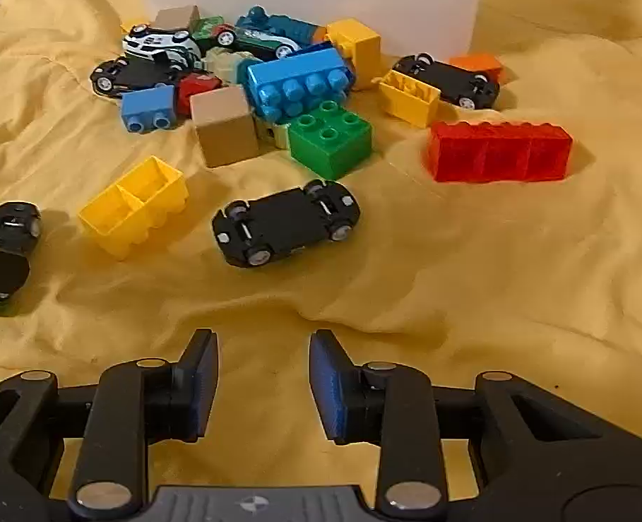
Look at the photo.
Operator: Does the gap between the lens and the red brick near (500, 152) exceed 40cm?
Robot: no
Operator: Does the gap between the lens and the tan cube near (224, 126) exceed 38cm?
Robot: no
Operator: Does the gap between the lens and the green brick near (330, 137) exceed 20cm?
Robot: yes
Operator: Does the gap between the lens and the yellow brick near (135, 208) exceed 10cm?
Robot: yes
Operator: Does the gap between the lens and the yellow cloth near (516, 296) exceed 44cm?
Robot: no
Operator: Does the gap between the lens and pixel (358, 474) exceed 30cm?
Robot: no
